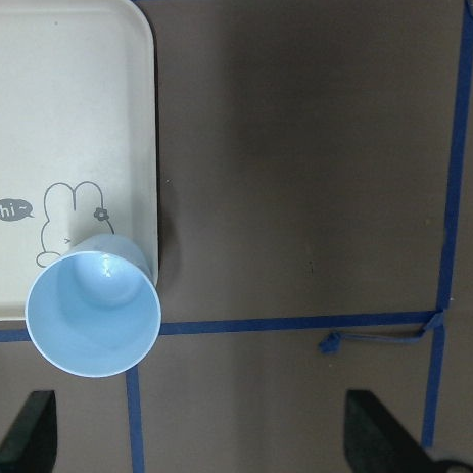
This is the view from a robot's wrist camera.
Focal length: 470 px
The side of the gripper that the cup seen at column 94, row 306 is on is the left.
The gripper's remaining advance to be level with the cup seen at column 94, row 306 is 18 cm.
